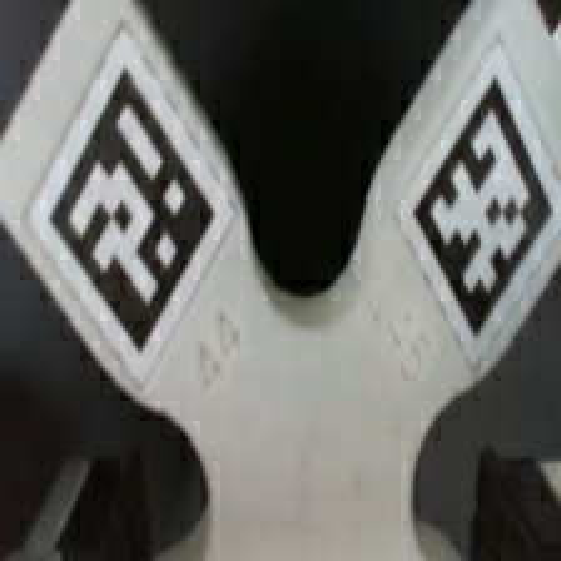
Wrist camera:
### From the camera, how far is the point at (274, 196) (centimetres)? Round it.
Estimated at 11 cm.

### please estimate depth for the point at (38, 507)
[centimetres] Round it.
The camera is 12 cm from the point at (38, 507).

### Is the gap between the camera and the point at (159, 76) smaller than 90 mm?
yes

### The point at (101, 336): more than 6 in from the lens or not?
no

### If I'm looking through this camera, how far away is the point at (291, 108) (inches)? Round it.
That's 4 in.

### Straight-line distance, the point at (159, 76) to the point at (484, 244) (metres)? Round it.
Around 0.06 m.

